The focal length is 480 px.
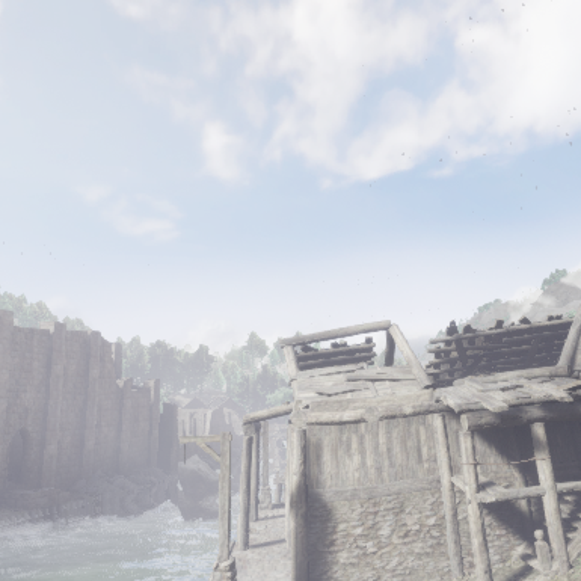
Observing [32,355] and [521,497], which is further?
[32,355]

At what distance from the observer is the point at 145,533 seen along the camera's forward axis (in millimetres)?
29259

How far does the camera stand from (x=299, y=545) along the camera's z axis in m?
15.1

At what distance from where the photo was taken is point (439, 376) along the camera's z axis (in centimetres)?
2394

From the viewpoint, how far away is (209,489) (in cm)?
4090

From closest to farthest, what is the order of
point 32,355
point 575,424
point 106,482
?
point 575,424 → point 32,355 → point 106,482

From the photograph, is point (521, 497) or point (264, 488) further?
point (264, 488)

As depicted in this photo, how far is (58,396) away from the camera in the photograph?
127ft

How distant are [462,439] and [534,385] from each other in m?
3.18

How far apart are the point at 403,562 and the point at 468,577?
2094 millimetres

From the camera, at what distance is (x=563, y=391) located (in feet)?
46.4

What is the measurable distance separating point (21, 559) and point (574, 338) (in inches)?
1090

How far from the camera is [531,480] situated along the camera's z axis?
15.6 metres

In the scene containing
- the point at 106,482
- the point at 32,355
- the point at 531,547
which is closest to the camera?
the point at 531,547

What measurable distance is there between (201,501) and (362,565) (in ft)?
92.9

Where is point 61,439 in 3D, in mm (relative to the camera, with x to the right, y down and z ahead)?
(-17798, 11939, 39162)

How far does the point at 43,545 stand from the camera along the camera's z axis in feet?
86.6

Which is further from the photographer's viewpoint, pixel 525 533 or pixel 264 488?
pixel 264 488

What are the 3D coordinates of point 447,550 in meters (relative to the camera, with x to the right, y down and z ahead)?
(5.20, 8.58, 15.19)

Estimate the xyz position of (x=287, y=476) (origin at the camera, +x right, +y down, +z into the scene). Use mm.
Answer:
(-34, 7957, 20279)

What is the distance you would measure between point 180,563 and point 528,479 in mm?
16246

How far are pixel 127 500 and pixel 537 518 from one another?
33.5 metres

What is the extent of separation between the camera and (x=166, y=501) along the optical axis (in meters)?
37.3
